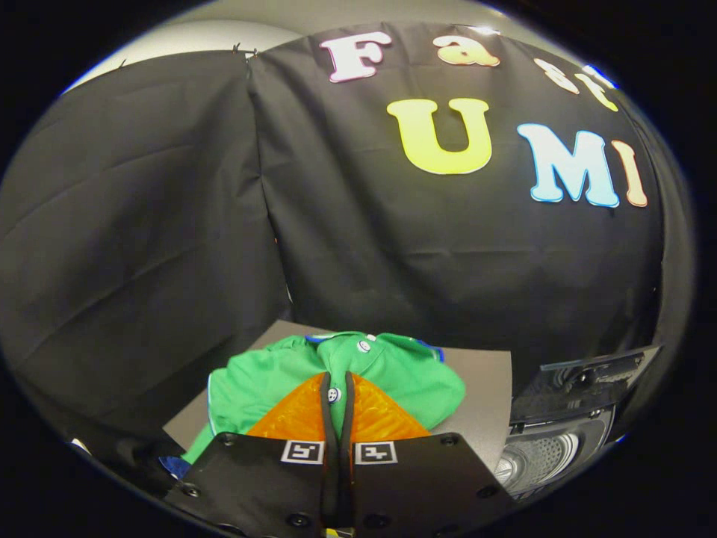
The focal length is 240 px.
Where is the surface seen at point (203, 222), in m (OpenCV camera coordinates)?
(-0.468, -0.170, 0.627)

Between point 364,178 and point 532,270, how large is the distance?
66.0cm

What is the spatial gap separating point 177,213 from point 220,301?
0.355 meters

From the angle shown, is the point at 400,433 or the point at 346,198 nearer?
the point at 400,433

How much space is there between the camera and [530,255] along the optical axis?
25.99 inches

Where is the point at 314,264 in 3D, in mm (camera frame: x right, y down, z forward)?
(-160, -21, 891)

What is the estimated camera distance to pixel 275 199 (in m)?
0.793

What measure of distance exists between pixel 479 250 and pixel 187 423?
2.853ft

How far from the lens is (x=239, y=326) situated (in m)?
0.771

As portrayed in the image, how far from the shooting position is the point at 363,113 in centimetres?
64.5

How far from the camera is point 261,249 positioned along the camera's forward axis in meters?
0.806

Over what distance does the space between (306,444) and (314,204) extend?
0.818 meters

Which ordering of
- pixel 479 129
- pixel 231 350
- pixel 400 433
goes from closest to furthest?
pixel 400 433
pixel 479 129
pixel 231 350

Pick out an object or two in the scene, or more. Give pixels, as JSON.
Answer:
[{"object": "green shirt", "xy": [398, 374]}, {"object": "washing machine", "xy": [555, 441]}]

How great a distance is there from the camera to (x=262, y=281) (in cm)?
83.2

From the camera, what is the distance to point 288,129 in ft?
2.237

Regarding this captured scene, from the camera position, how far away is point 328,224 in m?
0.831

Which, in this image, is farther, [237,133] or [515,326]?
[515,326]
